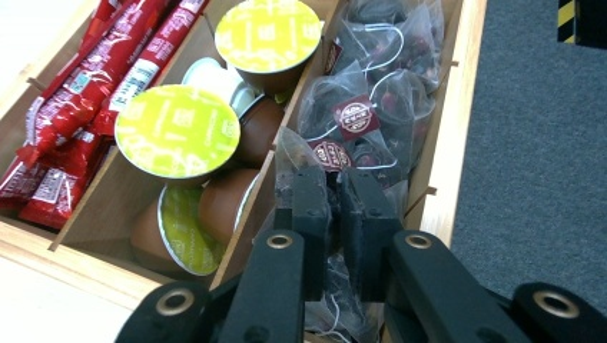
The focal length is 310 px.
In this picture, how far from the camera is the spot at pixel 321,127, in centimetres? 16.4 centimetres
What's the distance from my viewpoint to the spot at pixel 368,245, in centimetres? 7.8 centimetres
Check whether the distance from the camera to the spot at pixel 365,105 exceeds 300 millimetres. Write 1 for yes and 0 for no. 0
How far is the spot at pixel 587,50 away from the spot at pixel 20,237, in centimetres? 149.7 centimetres
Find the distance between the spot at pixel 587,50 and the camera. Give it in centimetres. 105.7 centimetres
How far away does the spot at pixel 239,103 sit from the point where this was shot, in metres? 0.180 metres
